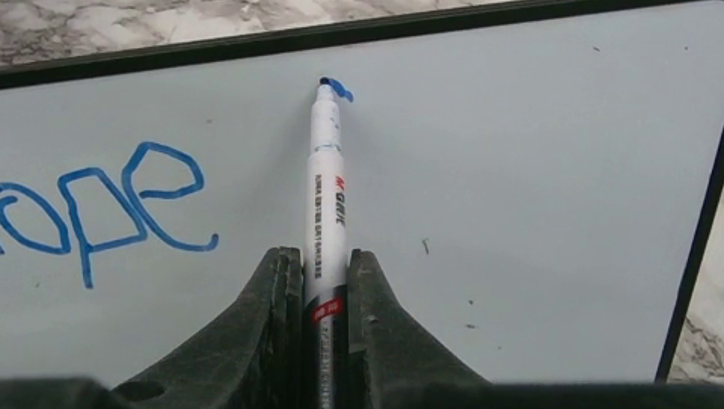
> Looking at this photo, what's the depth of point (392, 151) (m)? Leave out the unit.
0.209
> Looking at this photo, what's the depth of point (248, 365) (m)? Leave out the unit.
0.080
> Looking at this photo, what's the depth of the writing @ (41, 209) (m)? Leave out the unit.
0.205
